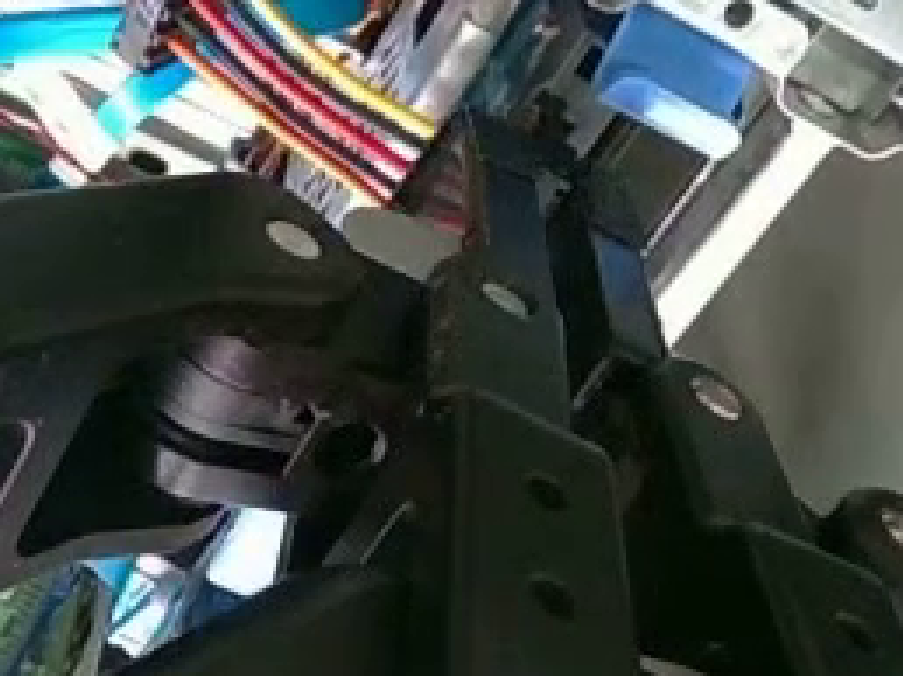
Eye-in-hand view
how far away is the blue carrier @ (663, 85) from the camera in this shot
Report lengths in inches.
Its depth is about 5.8 inches.
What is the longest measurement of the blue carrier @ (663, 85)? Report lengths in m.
That's around 0.018 metres.
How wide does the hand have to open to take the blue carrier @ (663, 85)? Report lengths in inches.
Maybe 0.5 inches.
